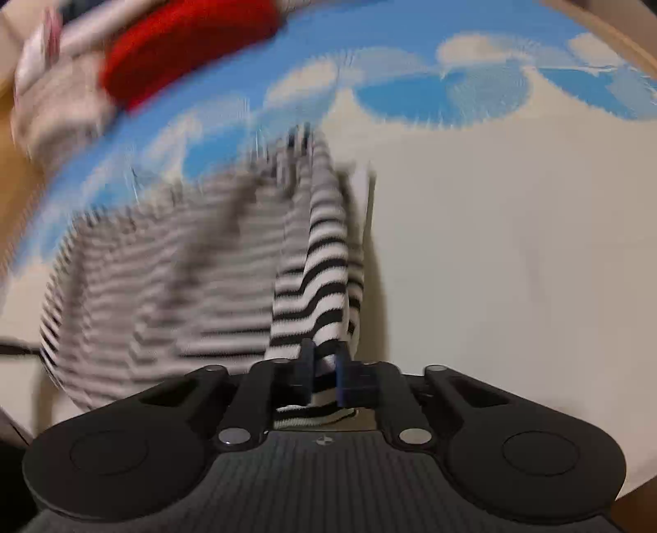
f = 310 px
camera to the spot at <592, 265> distance pls
Options: 4 inches | 7 inches
7 inches
distance camera the spot at <440, 348>
Options: 7 inches | 3 inches | 5 inches | 11 inches
7 inches
Along the viewing direction, how far away is the spot at <279, 112>?
Options: 16 inches | 10 inches
16 inches
Looking at this photo, what's the depth of the spot at <420, 300>?
Options: 8 inches | 13 inches
8 inches
Looking at this photo, what's the depth of the spot at <478, 329>?
Options: 4 inches | 14 inches | 7 inches
7 inches
What depth does the camera see the spot at <469, 96> at?
Options: 6 inches | 12 inches
12 inches
Check whether the distance from the camera to the spot at <183, 39> exceeds 11 inches.
Options: No | Yes
Yes
